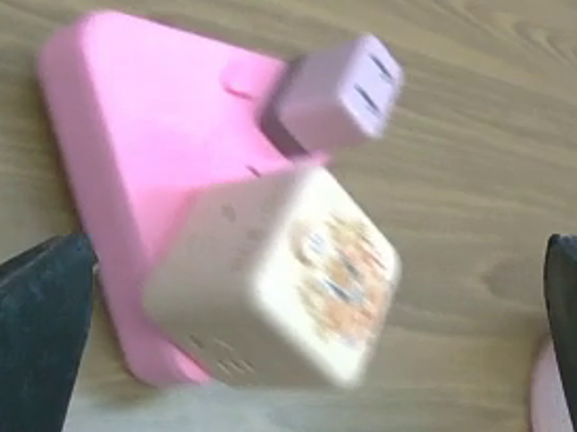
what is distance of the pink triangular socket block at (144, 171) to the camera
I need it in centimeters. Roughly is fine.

I'd estimate 28 centimeters.

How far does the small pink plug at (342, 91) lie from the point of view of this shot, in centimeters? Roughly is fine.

About 30 centimeters.

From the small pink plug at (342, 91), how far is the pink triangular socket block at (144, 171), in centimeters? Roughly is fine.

Somewhere around 8 centimeters.

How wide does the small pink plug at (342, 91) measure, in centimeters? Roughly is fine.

About 5 centimeters.

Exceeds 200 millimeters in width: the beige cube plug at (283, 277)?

no

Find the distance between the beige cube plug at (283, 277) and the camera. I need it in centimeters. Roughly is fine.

The depth is 25 centimeters.

